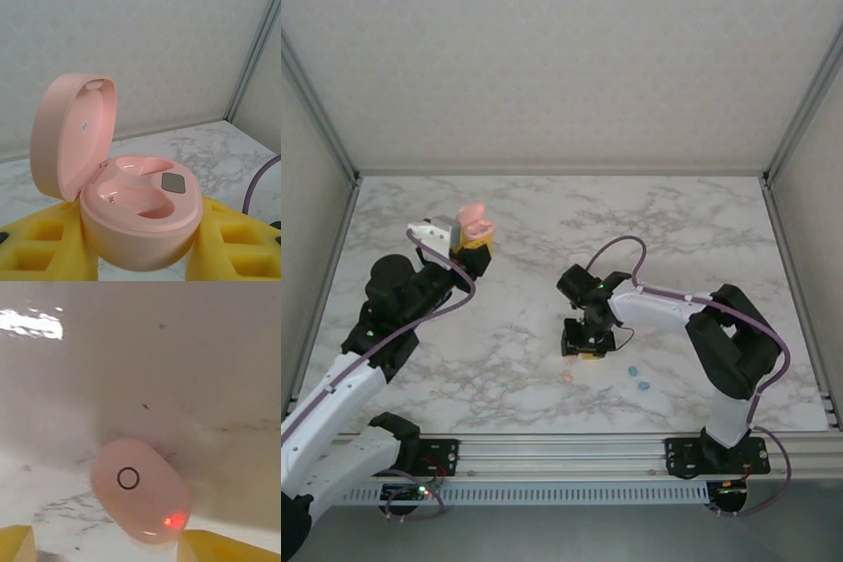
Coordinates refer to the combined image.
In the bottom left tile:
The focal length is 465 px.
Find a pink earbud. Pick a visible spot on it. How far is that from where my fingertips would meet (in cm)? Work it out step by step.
Where the fingertips would meet: pixel (111, 542), depth ≈ 9.4 cm
Pink earbud: pixel (140, 489), depth ≈ 9.2 cm
Ahead = object depth − fingertip depth = 9.2 − 9.4 = -0.2 cm
Right of the fingertips ≈ 0.6 cm
Down from the fingertips ≈ -1.1 cm
Straight-line distance = √(ahead² + right² + down²) = √((-0.2)² + 0.6² + (-1.1)²) = 1.3 cm
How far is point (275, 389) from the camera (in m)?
0.081
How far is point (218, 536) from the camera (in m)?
0.084
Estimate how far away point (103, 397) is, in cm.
9.2
